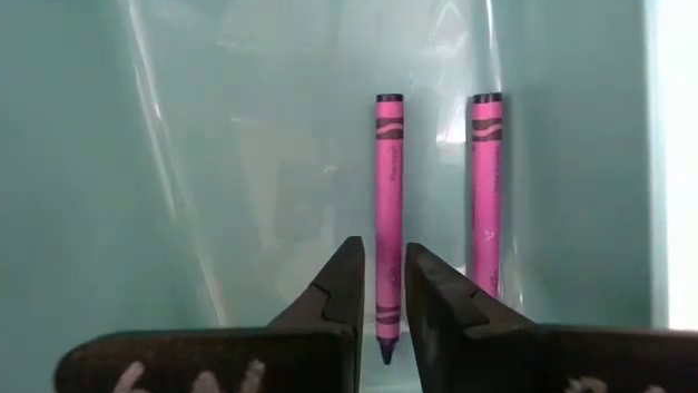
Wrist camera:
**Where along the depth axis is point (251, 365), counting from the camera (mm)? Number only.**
36

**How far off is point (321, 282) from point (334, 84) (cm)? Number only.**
7.3

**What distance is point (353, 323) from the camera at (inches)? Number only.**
2.5

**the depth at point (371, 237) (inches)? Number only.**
5.0

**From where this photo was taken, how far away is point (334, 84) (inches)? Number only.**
4.8

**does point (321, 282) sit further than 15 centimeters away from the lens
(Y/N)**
N

